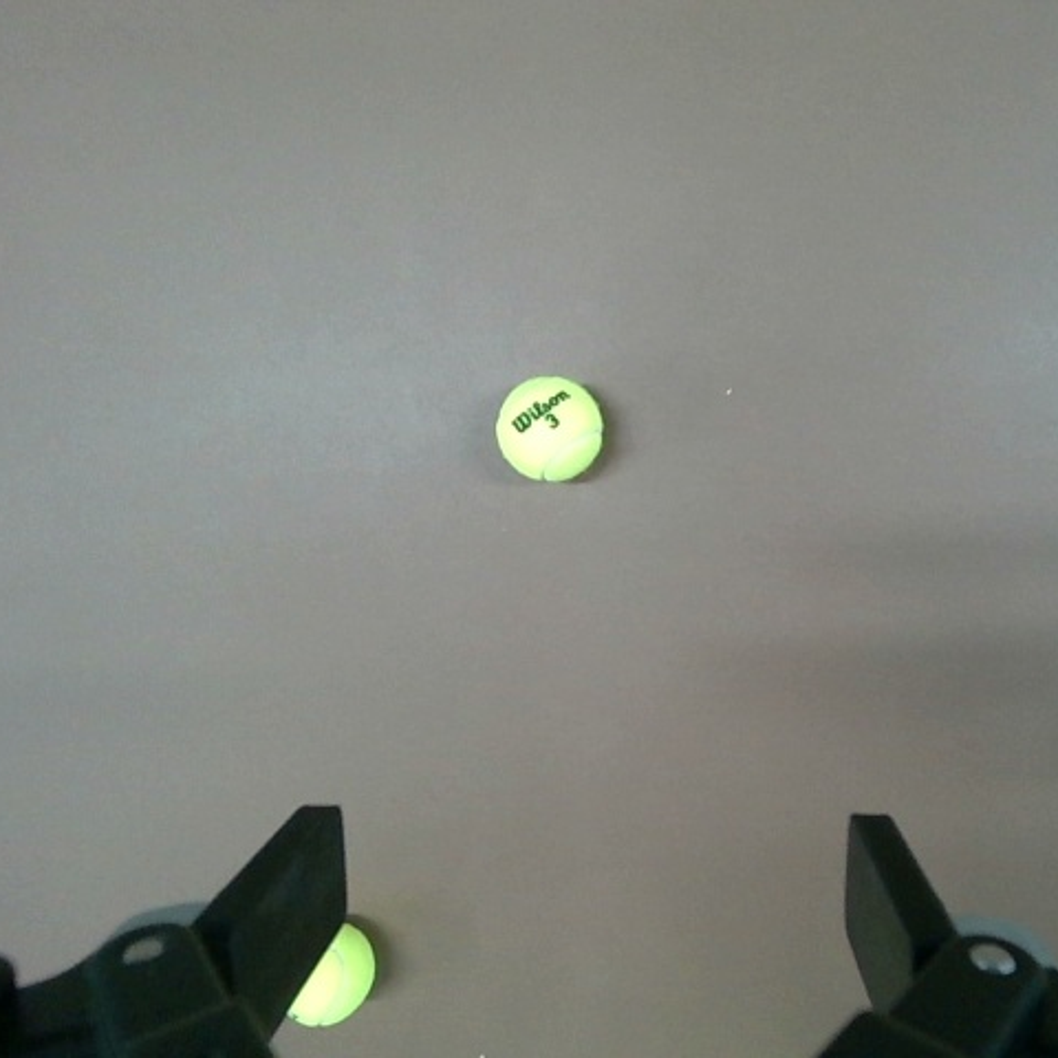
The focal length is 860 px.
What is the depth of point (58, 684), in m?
0.622
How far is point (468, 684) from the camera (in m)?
0.614
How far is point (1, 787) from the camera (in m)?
0.631
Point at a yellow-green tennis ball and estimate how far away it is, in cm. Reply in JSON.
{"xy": [547, 424], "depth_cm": 53.2}
